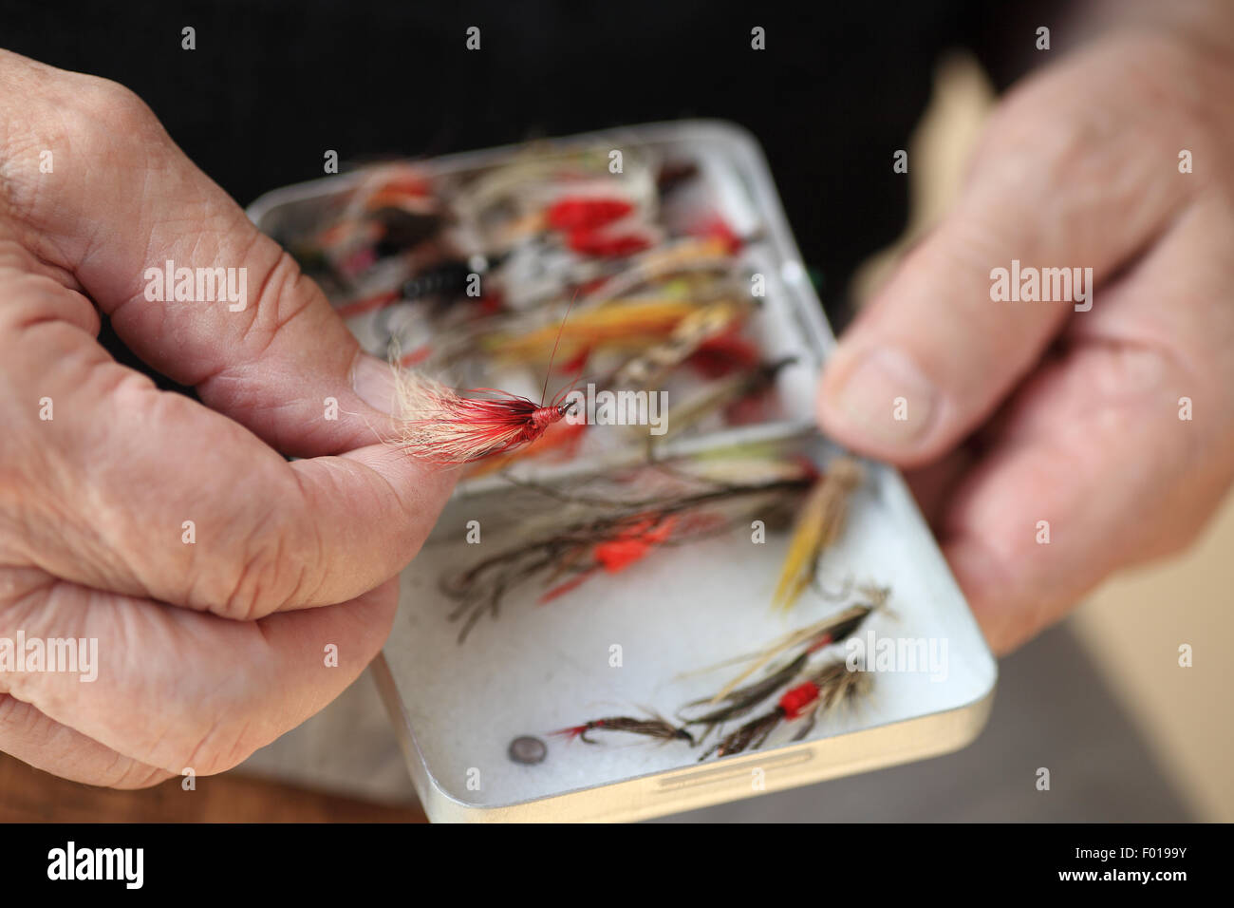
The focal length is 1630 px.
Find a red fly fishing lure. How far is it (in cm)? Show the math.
Location: (473, 416)
Edge pixels: (402, 426), (572, 403)
Size in the image = √((572 - 402)² + (426 - 403)²) = 172 px
Real size ≈ 2.9 cm
Depth = focal length · real size / size in the image = 1630 · 2.9 / 172 = 27.5 cm
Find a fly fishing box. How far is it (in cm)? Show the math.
Location: (669, 591)
Edge pixels: (546, 146), (724, 794)
Size in the image = √((724 - 546)² + (794 - 146)²) = 672 px
Real size ≈ 12.1 cm
Depth = focal length · real size / size in the image = 1630 · 12.1 / 672 = 29.3 cm
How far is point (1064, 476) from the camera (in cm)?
34.8
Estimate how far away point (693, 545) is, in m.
0.308
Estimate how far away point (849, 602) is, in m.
0.302
